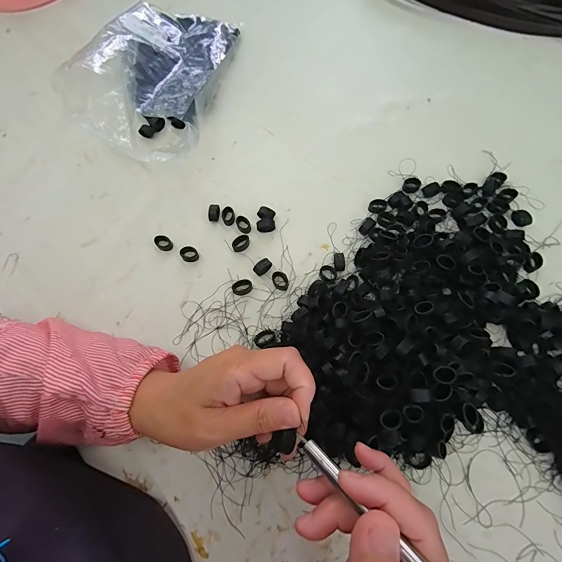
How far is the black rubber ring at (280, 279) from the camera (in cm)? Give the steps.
Endpoints: (280, 271), (280, 290)
Real span ≈ 2.1 cm
Span in the image = 290 - 271 = 19 px
Focal length ≈ 320 px
Depth = focal length · real span / span in the image = 320 · 2.1 / 19 = 35.4 cm
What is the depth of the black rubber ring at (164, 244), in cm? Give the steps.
Endpoints: (154, 243), (172, 243)
Real span ≈ 2.1 cm
Span in the image = 172 - 154 = 18 px
Depth = focal length · real span / span in the image = 320 · 2.1 / 18 = 37.3 cm
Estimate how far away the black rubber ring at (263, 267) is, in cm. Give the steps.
Endpoints: (255, 273), (269, 260)
Real span ≈ 2.1 cm
Span in the image = √((269 - 255)² + (273 - 260)²) = 19 px
Depth = focal length · real span / span in the image = 320 · 2.1 / 19 = 35.4 cm
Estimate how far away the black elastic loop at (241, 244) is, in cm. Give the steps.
Endpoints: (231, 243), (249, 243)
Real span ≈ 2.0 cm
Span in the image = 249 - 231 = 18 px
Depth = focal length · real span / span in the image = 320 · 2.0 / 18 = 35.6 cm
